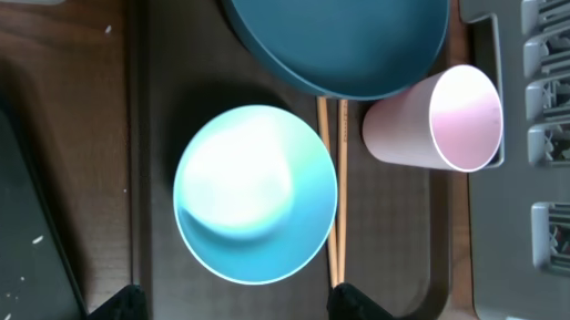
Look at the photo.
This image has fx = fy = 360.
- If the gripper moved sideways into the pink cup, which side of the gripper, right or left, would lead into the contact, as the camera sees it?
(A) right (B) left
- A
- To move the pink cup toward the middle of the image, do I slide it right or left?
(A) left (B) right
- A
